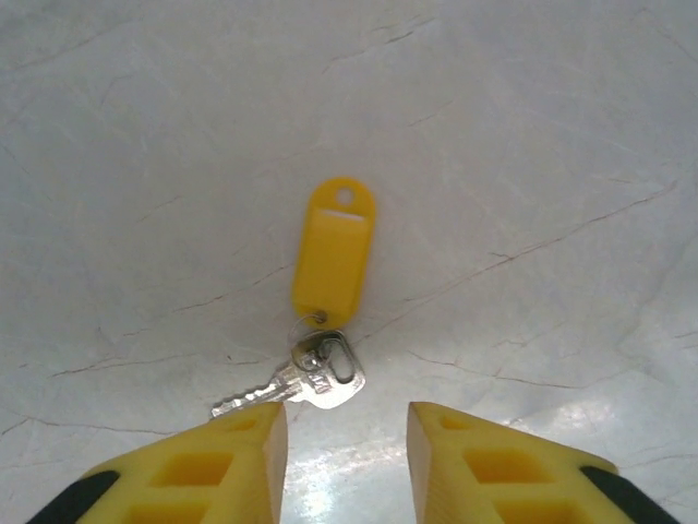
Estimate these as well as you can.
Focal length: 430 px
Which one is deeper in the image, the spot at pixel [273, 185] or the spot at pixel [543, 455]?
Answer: the spot at pixel [273, 185]
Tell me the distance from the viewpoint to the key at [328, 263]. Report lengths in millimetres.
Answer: ~136 mm
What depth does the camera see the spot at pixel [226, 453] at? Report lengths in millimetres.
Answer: ~70 mm
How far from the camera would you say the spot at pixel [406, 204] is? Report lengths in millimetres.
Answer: ~140 mm
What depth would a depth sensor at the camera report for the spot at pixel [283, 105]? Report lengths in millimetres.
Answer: ~137 mm
